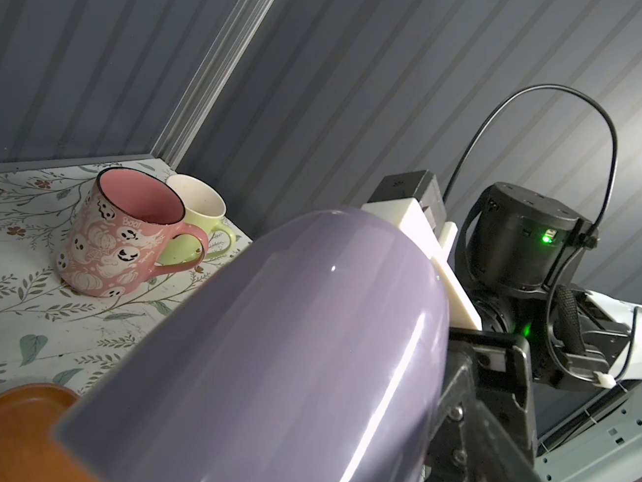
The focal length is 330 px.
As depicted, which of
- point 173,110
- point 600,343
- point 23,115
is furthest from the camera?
point 173,110

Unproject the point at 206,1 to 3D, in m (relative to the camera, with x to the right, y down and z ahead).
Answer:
(-0.176, -0.358, 0.557)

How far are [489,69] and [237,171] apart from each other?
52.2cm

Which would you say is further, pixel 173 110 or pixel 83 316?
pixel 173 110

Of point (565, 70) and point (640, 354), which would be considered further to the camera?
point (565, 70)

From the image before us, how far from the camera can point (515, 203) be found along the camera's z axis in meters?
0.19

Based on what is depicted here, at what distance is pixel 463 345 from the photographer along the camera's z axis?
0.510ft

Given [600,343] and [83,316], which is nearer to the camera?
[600,343]

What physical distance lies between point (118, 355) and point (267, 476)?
39.0cm

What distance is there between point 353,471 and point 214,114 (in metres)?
0.73

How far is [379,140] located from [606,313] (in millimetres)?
465

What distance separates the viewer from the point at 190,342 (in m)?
0.08

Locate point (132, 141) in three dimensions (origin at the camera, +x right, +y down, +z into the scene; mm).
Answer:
(-336, -172, 666)

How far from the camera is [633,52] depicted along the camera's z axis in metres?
0.46

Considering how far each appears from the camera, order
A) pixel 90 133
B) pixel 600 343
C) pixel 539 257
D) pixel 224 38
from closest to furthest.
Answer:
pixel 539 257 → pixel 600 343 → pixel 90 133 → pixel 224 38

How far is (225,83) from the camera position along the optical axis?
2.246 ft

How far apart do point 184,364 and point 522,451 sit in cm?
16.6

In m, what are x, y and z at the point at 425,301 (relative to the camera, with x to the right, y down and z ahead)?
(0.032, 0.017, 0.096)

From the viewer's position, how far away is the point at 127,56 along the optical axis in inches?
20.82

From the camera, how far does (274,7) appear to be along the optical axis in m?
0.62

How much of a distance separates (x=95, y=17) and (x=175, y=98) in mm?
217

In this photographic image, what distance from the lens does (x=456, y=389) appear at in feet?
0.46

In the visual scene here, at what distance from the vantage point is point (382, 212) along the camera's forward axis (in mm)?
146
